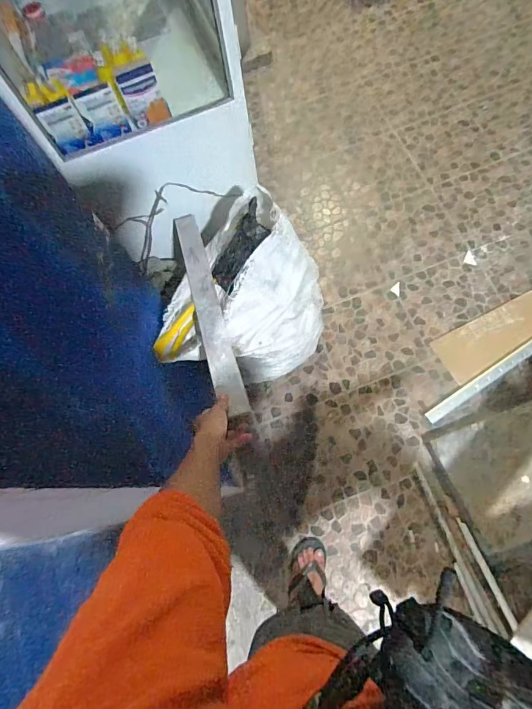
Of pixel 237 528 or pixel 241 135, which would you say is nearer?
pixel 241 135

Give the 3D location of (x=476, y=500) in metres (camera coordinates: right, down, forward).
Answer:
(0.641, 0.444, 1.215)

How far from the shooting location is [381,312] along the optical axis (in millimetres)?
1457

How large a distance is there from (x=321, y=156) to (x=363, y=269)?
574 mm

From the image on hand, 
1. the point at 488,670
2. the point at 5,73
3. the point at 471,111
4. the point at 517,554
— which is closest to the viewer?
the point at 488,670

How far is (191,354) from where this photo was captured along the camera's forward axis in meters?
0.913

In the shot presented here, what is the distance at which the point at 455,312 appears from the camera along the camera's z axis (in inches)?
55.82

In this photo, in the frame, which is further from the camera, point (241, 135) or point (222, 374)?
point (241, 135)

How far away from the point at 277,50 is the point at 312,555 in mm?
2294

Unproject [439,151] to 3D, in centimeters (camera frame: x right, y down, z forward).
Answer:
(73.1, -85.4, 167.9)

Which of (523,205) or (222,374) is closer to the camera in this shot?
(222,374)

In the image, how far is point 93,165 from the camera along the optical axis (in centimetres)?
90.9

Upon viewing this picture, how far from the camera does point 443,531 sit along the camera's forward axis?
3.980ft

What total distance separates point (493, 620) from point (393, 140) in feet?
5.873

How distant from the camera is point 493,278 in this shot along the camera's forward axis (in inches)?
57.53

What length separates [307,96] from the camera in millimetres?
1849

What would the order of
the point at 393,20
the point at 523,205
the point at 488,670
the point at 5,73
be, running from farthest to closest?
the point at 393,20
the point at 523,205
the point at 5,73
the point at 488,670

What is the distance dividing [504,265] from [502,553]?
38.53 inches

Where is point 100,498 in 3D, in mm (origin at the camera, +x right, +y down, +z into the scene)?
(-308, 268, 743)

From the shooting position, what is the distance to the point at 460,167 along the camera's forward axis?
162.3cm

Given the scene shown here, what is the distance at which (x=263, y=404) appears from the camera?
4.674 feet

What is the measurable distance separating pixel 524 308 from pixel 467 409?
40.0 cm

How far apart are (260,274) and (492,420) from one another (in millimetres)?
906
